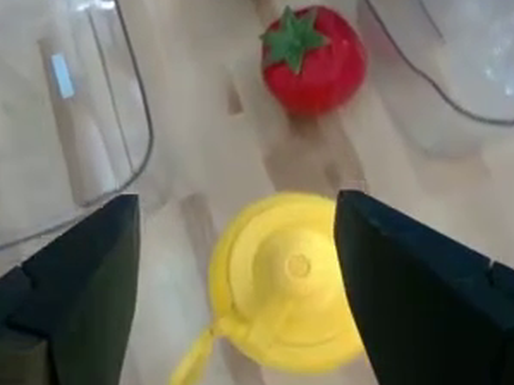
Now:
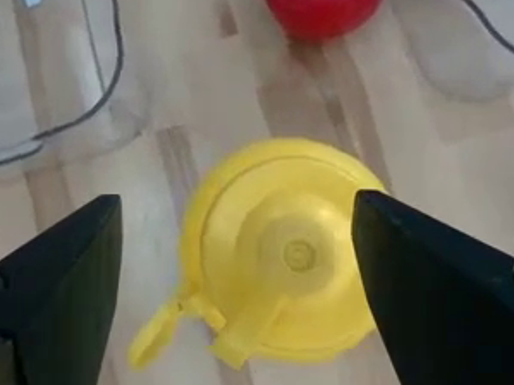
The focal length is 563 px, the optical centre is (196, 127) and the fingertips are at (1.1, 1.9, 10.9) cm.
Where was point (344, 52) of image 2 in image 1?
[336, 123]
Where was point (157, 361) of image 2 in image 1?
out of view
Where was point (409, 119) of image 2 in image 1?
[398, 177]
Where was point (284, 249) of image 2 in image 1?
[288, 262]
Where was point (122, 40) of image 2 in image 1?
[152, 124]
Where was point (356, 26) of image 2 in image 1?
[344, 101]
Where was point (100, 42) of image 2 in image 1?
[128, 126]
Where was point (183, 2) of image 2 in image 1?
[196, 89]
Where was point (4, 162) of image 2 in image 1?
[47, 231]
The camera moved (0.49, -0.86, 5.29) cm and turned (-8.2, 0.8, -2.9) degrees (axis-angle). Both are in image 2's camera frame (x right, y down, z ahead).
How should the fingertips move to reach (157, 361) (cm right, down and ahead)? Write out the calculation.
Same point in image 1: out of view, so can't triangulate
Depth by eye ≈ 30.3 cm
Right of the camera = (x − centre x) × depth ÷ focal length = (157 − 196) × 30.3 ÷ 563 = -2.1 cm
Down from the camera = (y − centre y) × depth ÷ focal length = (361 − 127) × 30.3 ÷ 563 = 12.6 cm
Offset = (right, down, depth) − fingertips = (-2.1, 12.6, 30.3) − (1.1, 1.9, 10.9) = (-3.2, 10.7, 19.4) cm
Would closing now pinch that exact spot? no
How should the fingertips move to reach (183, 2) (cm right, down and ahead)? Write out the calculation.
Same point in image 1: (196, 89)
Lens distortion: small
Corrected for the turn = (196, 89) rotated by (8.2, -0.8, 2.9) degrees = (192, 7)
Shift in x = 192 − 183 = 9 px, too small to triangulate
Depth by eye ≈ 34.1 cm
Right of the camera = (x − centre x) × depth ÷ focal length = (183 − 196) × 34.1 ÷ 563 = -0.8 cm
Down from the camera = (y − centre y) × depth ÷ focal length = (2 − 127) × 34.1 ÷ 563 = -7.6 cm
Offset = (right, down, depth) − fingertips = (-0.8, -7.6, 34.1) − (1.1, 1.9, 10.9) = (-1.9, -9.5, 23.2) cm
Would closing now pinch that exact spot? no
